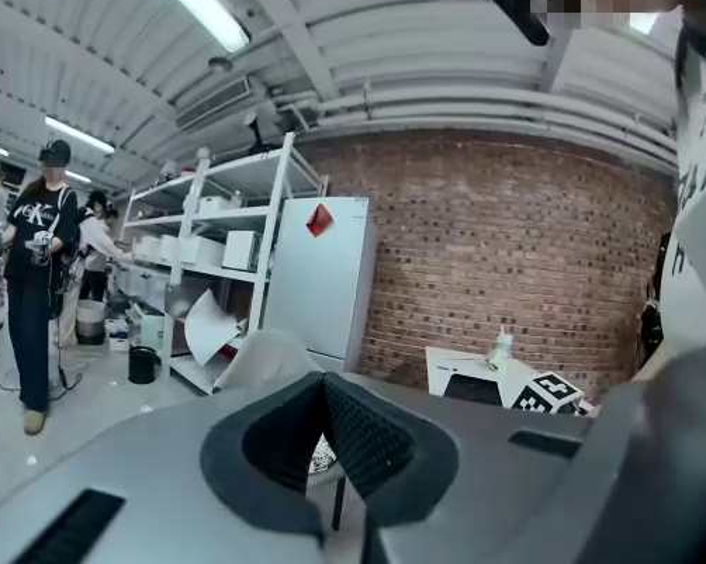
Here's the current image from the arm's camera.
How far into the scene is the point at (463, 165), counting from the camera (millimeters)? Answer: 1549 mm
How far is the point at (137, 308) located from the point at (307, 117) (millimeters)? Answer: 2369 mm
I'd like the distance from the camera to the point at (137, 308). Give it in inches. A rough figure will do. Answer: 51 in
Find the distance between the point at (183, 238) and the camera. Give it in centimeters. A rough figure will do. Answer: 138 cm
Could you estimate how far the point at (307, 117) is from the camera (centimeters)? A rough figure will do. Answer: 164 cm
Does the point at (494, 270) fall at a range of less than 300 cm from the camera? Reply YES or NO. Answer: YES
